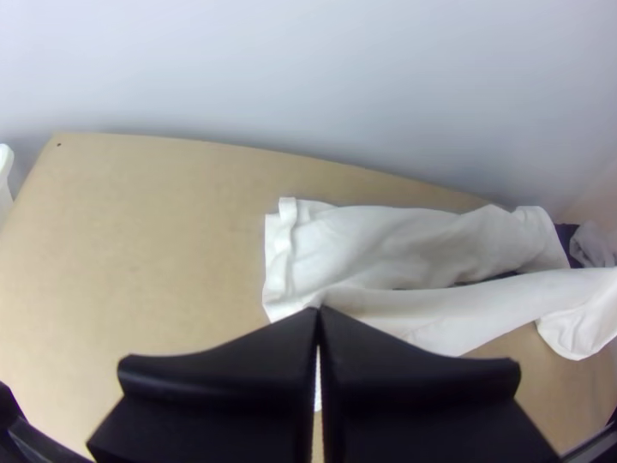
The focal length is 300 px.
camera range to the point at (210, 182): 33.1 cm
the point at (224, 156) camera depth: 36.4 cm
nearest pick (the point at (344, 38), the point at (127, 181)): the point at (127, 181)
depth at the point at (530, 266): 40.7 cm
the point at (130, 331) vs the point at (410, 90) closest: the point at (130, 331)
